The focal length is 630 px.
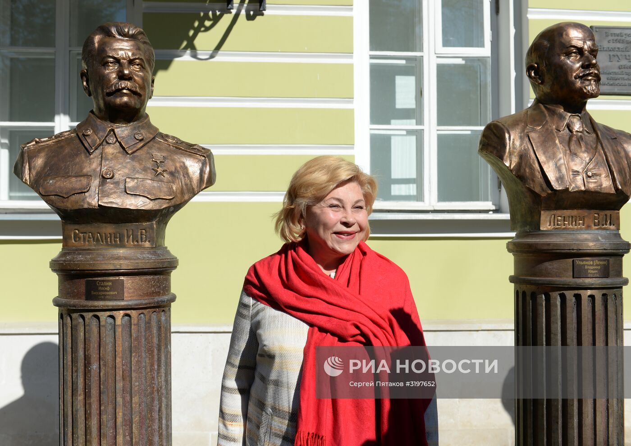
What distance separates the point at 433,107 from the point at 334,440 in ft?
11.5

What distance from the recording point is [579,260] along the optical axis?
295cm

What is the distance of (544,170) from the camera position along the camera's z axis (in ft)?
9.71

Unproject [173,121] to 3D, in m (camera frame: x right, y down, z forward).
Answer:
(-1.04, -0.74, 4.61)

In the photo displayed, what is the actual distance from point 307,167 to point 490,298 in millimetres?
2893

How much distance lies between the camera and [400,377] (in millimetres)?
2188

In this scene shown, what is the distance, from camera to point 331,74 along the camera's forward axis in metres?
4.73

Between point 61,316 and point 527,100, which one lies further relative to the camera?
point 527,100

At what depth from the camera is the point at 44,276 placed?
4477mm

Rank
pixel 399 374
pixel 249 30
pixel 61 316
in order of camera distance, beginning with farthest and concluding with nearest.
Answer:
pixel 249 30
pixel 61 316
pixel 399 374

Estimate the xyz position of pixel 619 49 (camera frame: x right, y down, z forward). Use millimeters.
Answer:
(2298, -1312, 4777)

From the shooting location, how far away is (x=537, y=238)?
3.00m

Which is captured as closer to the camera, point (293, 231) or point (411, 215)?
point (293, 231)

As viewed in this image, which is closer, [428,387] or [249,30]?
[428,387]

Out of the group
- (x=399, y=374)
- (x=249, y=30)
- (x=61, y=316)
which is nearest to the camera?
(x=399, y=374)

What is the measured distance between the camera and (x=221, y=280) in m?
4.60

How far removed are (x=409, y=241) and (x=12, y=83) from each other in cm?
328

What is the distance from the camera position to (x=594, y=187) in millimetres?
2967

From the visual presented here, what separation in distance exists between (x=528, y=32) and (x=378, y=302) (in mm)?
3366

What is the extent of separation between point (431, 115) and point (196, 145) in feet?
8.31

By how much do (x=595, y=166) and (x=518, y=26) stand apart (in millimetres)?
2294

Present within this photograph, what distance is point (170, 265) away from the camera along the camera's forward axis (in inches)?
116

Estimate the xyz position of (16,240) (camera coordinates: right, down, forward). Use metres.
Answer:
(-2.12, 0.12, 4.46)
